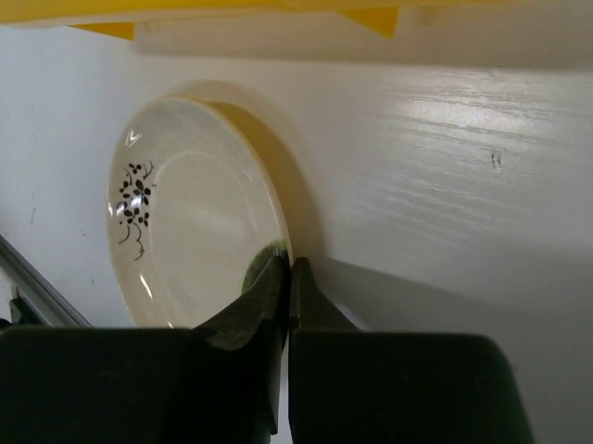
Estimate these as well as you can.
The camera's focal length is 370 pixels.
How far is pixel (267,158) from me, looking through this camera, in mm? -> 157 mm or so.
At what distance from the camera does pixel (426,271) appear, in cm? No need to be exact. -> Around 12 cm.
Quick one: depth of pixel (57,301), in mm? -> Its depth is about 368 mm.
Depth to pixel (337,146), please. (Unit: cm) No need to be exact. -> Estimated at 14 cm.
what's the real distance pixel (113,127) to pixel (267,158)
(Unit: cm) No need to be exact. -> Approximately 14 cm.
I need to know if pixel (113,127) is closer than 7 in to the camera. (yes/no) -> No.
